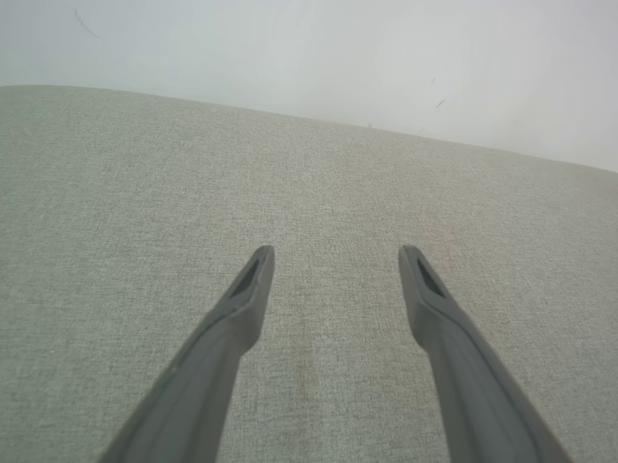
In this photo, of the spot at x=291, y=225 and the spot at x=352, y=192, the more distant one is the spot at x=352, y=192.
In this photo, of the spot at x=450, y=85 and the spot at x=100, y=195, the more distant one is the spot at x=450, y=85.
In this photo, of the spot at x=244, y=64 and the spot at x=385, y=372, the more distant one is the spot at x=244, y=64.
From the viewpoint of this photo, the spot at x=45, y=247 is twenty centimetres away.
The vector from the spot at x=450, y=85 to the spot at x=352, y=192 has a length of thirty-nine centimetres.
